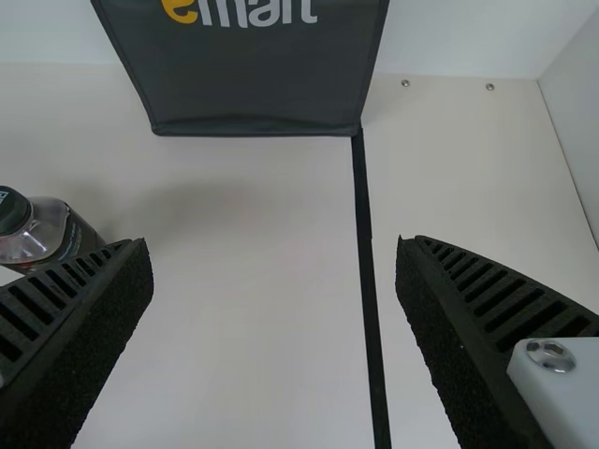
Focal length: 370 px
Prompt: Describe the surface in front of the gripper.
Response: It is a plain, pale, smooth surface with a dark strip running along it.

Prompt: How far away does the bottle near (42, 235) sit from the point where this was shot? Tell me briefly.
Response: The estimated depth of the bottle near (42, 235) from the camera is 31.9 centimeters.

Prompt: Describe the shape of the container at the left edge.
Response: It is roughly cylindrical, with a round cap.

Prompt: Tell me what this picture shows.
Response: Two dark ribbed gripper fingers reach over a pale surface, with a dark-capped container lying at the left and a dark grey item marked "emart" at the back.

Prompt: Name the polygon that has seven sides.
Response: A heptagon

